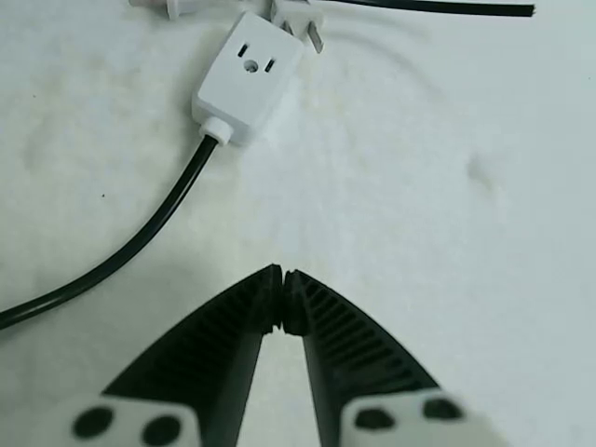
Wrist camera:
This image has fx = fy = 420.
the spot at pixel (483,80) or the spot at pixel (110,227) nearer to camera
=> Comparing the spot at pixel (483,80) with the spot at pixel (110,227), the nearer to the camera is the spot at pixel (110,227).
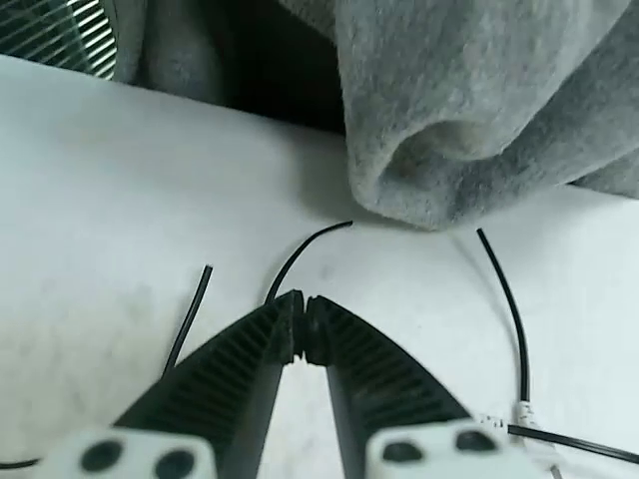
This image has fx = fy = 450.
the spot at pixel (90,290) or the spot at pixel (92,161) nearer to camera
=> Comparing the spot at pixel (90,290) with the spot at pixel (92,161), the nearer to the camera is the spot at pixel (90,290).
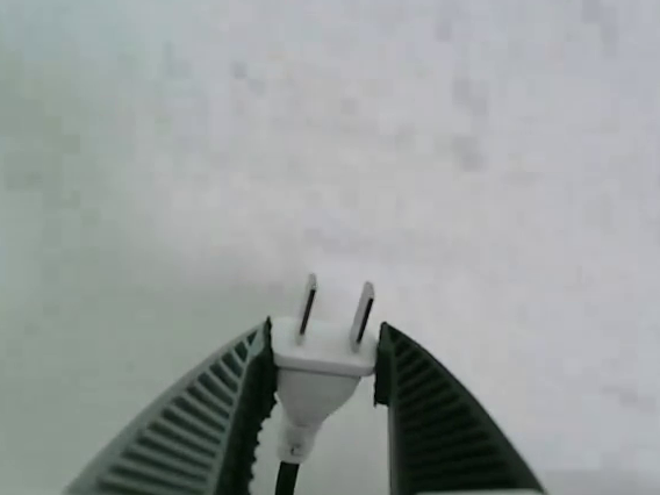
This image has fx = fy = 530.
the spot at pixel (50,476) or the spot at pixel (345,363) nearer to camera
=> Comparing the spot at pixel (50,476) with the spot at pixel (345,363), the nearer to the camera is the spot at pixel (345,363).
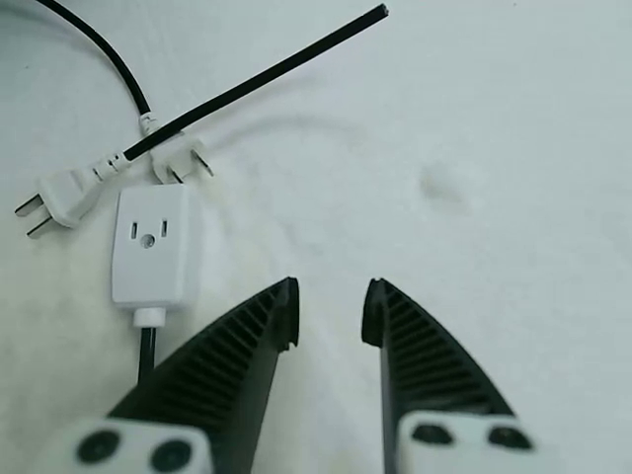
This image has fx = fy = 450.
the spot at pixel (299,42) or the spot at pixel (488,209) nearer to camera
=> Comparing the spot at pixel (299,42) with the spot at pixel (488,209), the nearer to the camera is the spot at pixel (488,209).
